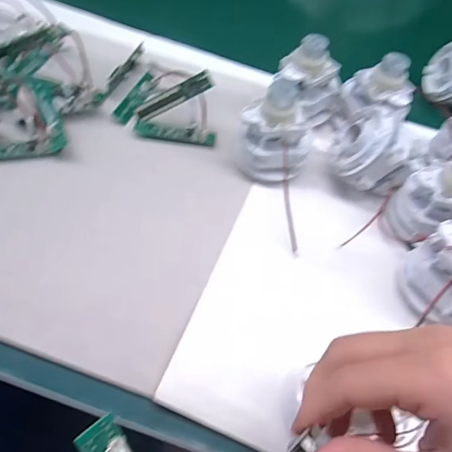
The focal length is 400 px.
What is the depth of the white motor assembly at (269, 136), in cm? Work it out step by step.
Edges: (278, 77), (278, 182)
Real span ~ 9.6 cm
Span in the image = 182 - 77 = 105 px
Distance from the camera = focal length * real span / span in the image = 400 * 9.6 / 105 = 36.6 cm
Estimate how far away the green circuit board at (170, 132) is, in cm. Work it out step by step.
Edges: (134, 126), (216, 138)
Real span ~ 8.4 cm
Span in the image = sqrt((216 - 134)**2 + (138 - 126)**2) = 83 px
Distance from the camera = focal length * real span / span in the image = 400 * 8.4 / 83 = 40.5 cm
